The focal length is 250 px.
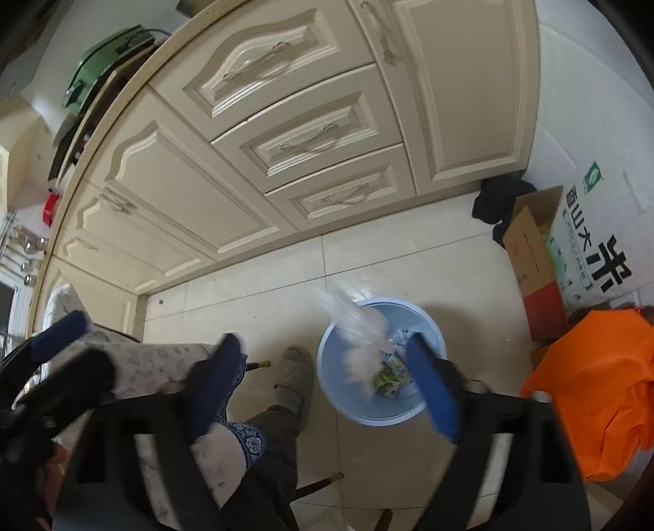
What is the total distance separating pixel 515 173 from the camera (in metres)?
0.559

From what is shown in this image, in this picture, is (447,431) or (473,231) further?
(473,231)

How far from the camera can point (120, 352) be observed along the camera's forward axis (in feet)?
0.666

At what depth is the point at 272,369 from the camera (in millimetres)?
756

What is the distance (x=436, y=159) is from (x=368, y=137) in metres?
0.197

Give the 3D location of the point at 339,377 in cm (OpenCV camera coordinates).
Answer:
(3.9, 22.5, 48.8)

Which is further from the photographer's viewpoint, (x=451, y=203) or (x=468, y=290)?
(x=451, y=203)

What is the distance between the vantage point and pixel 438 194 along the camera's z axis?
2.260ft

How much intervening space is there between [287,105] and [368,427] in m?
0.785

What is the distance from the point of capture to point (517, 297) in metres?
0.525

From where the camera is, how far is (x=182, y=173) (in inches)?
20.92

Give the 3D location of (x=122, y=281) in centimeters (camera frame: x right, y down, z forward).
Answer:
(-106.0, 7.1, 104.6)

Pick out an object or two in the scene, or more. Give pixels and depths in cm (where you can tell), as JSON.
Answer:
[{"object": "cardboard box", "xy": [531, 262], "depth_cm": 43.1}, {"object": "white rice sack", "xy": [593, 229]}, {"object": "crumpled clear plastic wrap", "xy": [355, 326]}, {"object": "orange bag", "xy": [589, 391]}]

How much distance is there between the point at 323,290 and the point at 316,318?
9.0cm

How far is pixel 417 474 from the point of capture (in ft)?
1.508

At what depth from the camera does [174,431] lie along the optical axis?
5.5 centimetres

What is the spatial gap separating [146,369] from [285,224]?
24.05 inches

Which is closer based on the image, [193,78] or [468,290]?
[193,78]
